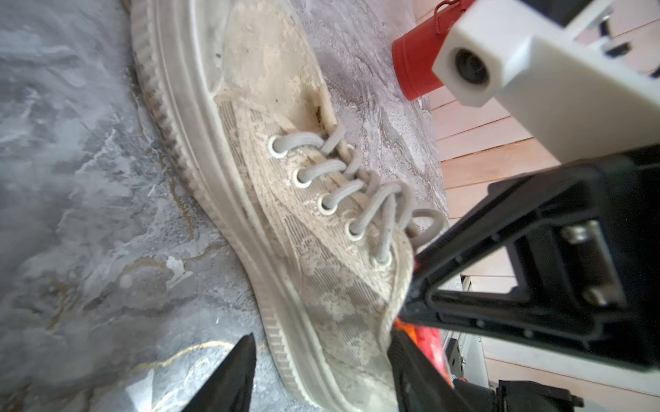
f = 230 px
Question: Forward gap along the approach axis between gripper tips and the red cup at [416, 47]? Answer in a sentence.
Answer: The forward offset of the red cup at [416, 47] from the gripper's fingertips along the approach axis is 32.4 centimetres.

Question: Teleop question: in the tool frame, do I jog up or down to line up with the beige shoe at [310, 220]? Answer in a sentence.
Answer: For pointing at the beige shoe at [310, 220], the required vertical shift in the end effector's frame is up.

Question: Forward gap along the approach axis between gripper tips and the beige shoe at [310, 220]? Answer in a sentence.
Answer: The forward offset of the beige shoe at [310, 220] from the gripper's fingertips along the approach axis is 2.0 centimetres.

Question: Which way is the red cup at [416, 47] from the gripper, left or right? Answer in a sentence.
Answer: Relative to my fingers, the red cup at [416, 47] is on my right.

